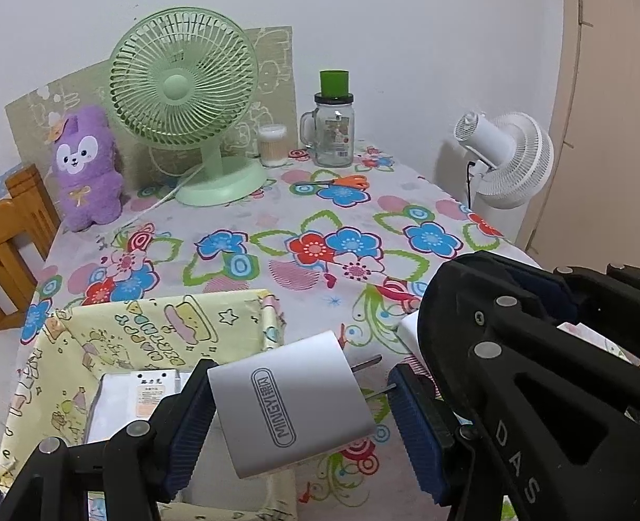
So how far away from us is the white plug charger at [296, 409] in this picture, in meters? The depth is 0.089 meters.
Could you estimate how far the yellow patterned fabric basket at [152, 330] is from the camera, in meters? Approximately 0.221 meters.
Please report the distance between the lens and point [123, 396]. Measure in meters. The depth is 0.237 meters.
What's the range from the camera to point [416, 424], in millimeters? The depth is 79 millimeters.
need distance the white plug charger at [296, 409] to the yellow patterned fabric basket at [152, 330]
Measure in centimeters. They're about 18.0 centimeters apart.
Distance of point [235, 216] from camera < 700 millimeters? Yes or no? Yes.
